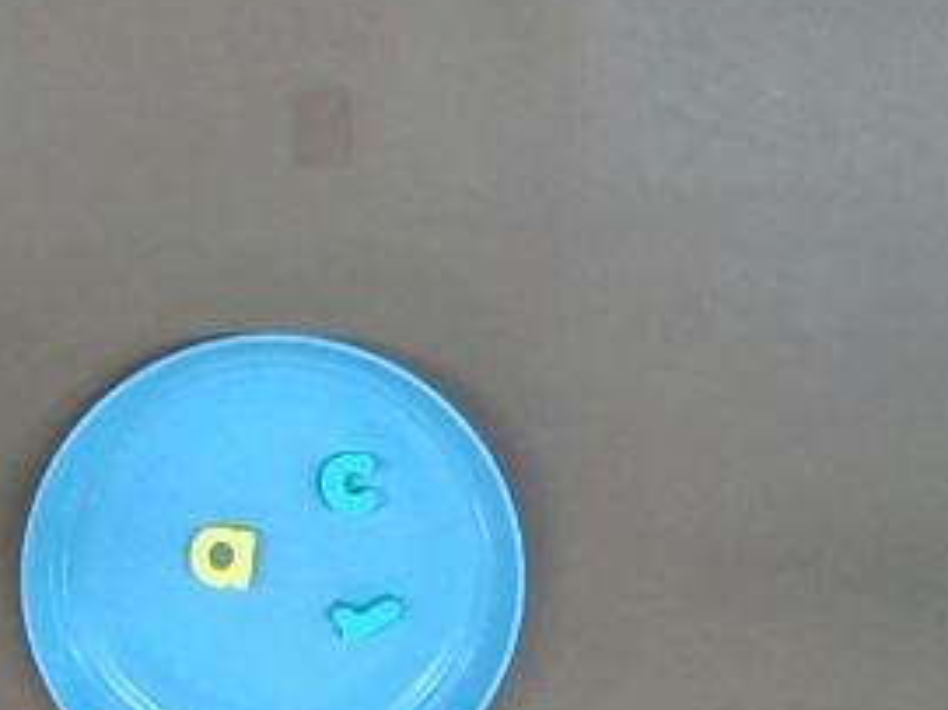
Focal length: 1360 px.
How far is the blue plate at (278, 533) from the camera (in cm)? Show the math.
Actual size ≈ 19.9 cm
Edge pixels: (22, 578), (522, 578)
Size in the image = 522 - 22 = 500 px
Distance from the camera = focal length · actual size / size in the image = 1360 · 19.9 / 500 = 54.1 cm
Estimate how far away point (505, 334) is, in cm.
54.8
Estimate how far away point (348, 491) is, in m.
0.547
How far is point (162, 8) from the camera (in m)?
0.533
